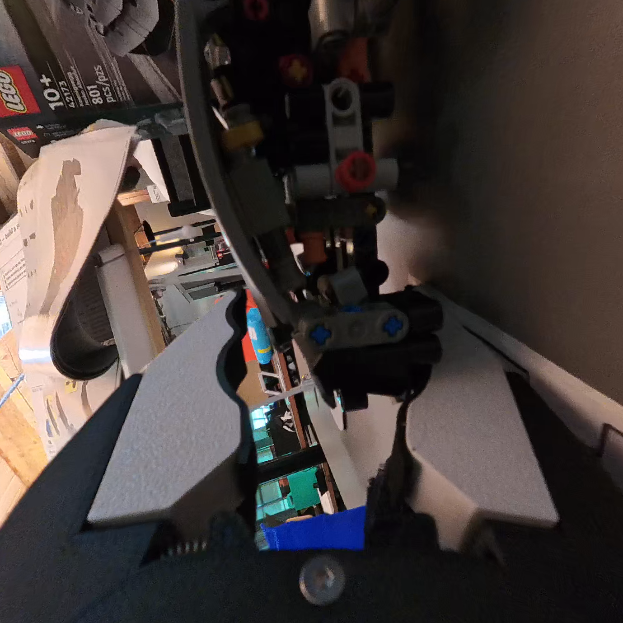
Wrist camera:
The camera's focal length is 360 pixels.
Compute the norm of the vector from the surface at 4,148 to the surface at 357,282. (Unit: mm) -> Roughly 6424 mm.
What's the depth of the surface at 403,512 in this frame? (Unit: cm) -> Roughly 6.6 cm.
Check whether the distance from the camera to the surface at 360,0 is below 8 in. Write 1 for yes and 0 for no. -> 1
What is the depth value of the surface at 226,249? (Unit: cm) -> Roughly 183.6 cm.
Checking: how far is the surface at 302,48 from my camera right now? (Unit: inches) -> Roughly 3.8 in.
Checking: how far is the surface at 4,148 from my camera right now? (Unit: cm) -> Roughly 482.9 cm.
